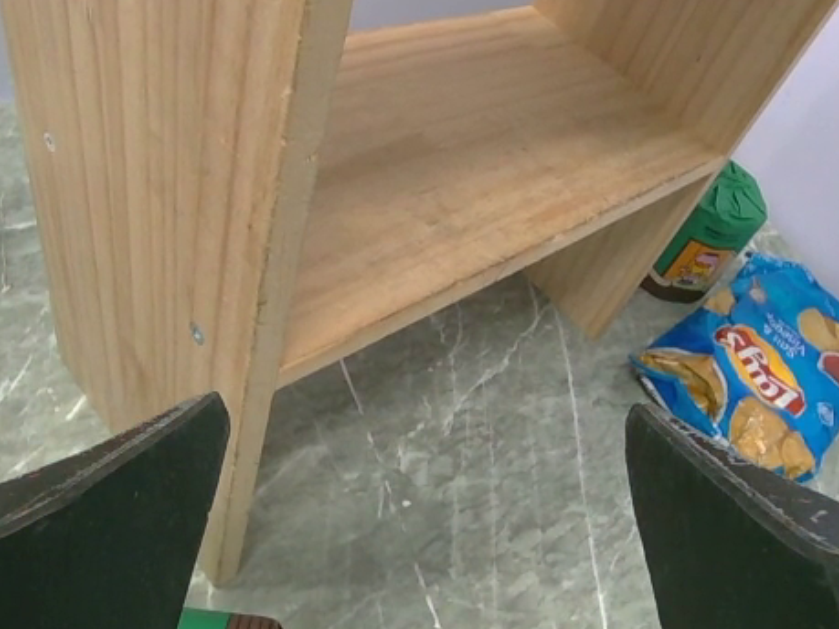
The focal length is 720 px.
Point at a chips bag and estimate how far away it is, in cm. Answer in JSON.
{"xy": [764, 368], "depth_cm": 66.6}
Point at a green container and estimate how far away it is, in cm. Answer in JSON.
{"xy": [728, 216], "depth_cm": 65.1}
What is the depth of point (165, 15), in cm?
20.8
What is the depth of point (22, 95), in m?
0.335
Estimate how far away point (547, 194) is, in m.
0.408
